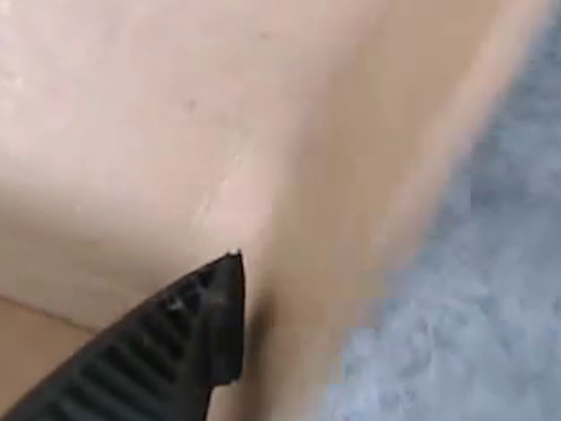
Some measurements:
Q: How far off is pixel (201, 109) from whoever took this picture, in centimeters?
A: About 14.1 cm.
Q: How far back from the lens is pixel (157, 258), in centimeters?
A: About 14.9 cm.
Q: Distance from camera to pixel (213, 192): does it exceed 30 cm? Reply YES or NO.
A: NO.
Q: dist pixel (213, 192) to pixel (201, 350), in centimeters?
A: About 4.3 cm.
